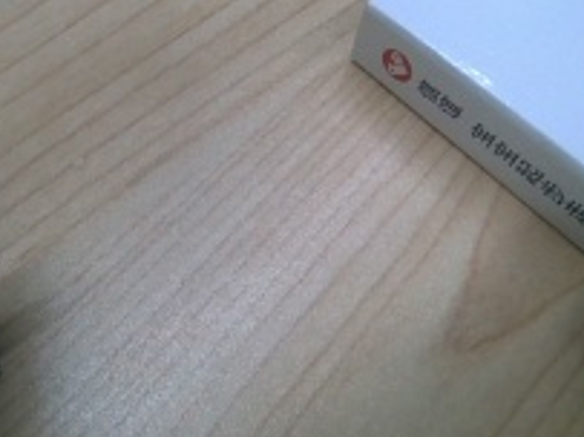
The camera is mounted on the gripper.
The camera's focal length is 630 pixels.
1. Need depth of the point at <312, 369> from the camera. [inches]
About 3.9 inches from the camera.
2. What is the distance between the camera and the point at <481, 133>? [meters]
Roughly 0.112 meters from the viewpoint.
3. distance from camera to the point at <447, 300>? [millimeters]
The point at <447, 300> sits about 106 millimeters away.
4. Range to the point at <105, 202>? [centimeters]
Looks like 10.6 centimeters.
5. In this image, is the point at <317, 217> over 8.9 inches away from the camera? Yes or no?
No.
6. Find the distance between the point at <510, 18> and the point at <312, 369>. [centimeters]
About 6.9 centimeters.
